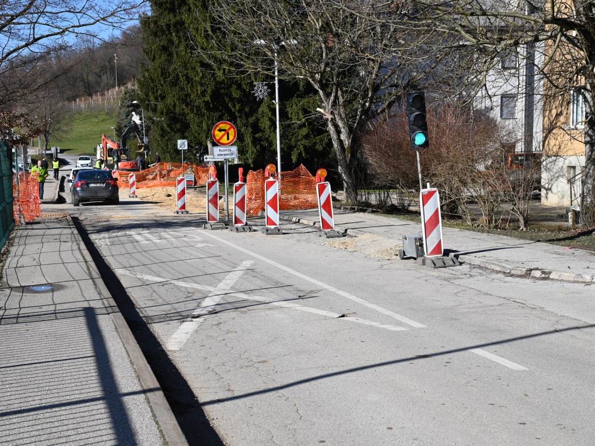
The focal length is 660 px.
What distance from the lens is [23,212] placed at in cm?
2043

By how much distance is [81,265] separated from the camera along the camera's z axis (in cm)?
1158

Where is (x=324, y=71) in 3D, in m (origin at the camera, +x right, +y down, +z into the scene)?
(0.87, -4.92, 21.52)

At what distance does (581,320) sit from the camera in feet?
25.1

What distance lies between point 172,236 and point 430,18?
324 inches

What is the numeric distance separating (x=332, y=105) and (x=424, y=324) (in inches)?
641

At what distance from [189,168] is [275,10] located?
2292 centimetres

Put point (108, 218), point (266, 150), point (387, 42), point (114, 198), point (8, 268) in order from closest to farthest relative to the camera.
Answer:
point (8, 268) → point (387, 42) → point (108, 218) → point (114, 198) → point (266, 150)

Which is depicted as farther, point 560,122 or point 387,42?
point 560,122

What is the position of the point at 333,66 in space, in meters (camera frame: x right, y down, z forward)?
(1.17, -5.03, 21.34)

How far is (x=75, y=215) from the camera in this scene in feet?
78.2

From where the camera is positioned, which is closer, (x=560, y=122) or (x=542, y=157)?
(x=542, y=157)

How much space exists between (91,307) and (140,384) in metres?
3.24

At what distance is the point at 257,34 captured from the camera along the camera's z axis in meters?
21.7

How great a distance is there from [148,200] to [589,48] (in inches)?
903

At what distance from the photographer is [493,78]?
2910 cm

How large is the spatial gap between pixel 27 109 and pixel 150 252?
8.35 m

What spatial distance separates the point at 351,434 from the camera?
4.50 meters

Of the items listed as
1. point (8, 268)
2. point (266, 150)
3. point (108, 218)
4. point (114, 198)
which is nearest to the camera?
point (8, 268)

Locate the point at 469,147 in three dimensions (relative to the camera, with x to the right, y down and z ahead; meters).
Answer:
(4.30, -1.91, 16.74)

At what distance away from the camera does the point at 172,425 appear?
4402 mm

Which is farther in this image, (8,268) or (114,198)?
(114,198)

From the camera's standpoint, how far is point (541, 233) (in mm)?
15711
